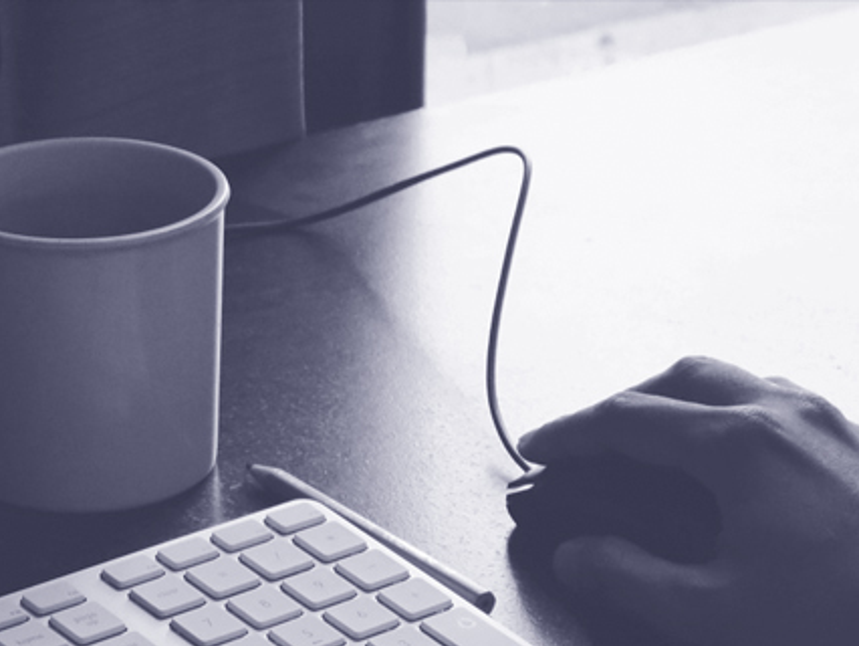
### Which of the surface at (652, 251) or the ceramic coffee mug seen at (69, 317) is the shorter distance from the camera?
The ceramic coffee mug seen at (69, 317) is closer.

### Based on this photo, what's the distance between the computer mouse seen at (620, 507) and the ceramic coffee mug seen at (69, 317)? Round it.
~6 in

### The mug rim closer than 40 in to the lens?
yes

### By what amount is the surface at (773, 170) deeper than the surface at (827, 556)? Round it.
13 in behind.

### Report the depth value at the computer mouse. Round it.
Estimated at 27 in.

### I'd like to know the distance between the mug rim seen at (83, 241) and the surface at (622, 604). Round it.
About 7 in, straight-line.

